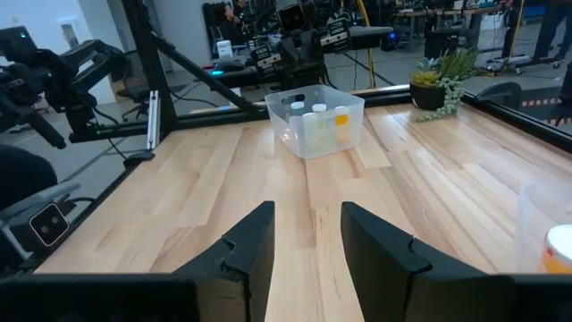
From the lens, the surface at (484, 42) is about 4.316 m away.
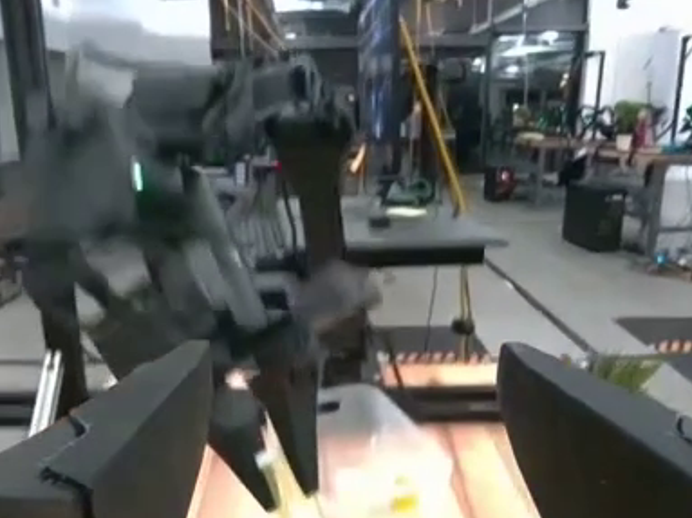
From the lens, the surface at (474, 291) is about 3.949 m away.
